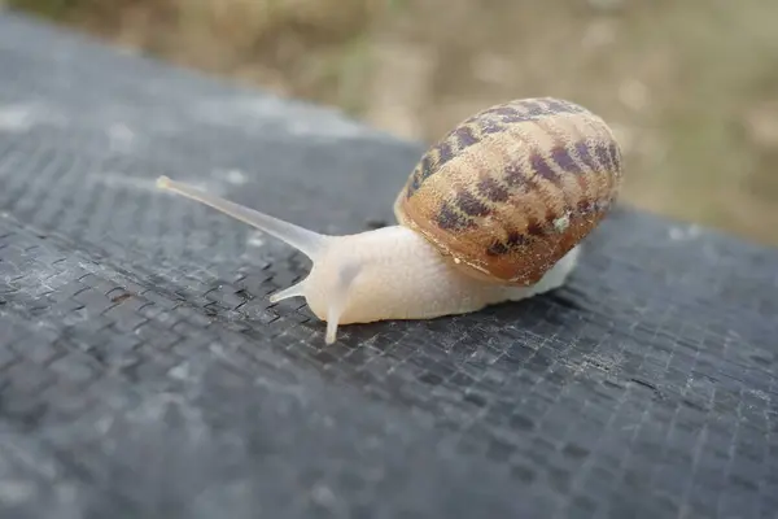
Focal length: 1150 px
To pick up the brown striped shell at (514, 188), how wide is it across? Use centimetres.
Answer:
3.0
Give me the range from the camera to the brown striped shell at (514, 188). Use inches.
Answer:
5.9
